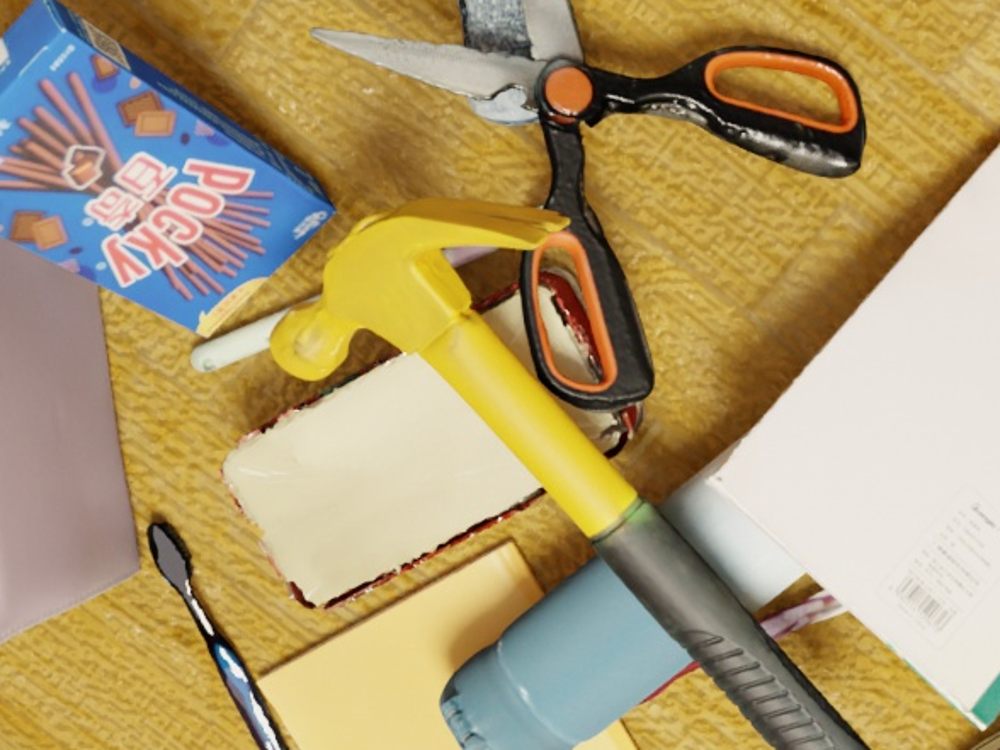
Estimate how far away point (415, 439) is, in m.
0.631
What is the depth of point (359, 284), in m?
0.676
